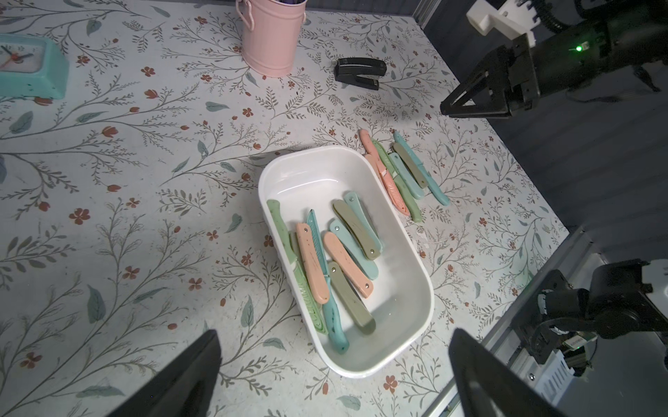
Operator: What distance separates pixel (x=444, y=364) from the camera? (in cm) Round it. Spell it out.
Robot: Thirty-three centimetres.
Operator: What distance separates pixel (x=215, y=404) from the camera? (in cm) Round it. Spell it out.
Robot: Twenty-three centimetres.
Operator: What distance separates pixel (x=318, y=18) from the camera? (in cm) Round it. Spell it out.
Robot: Fifty-four centimetres.
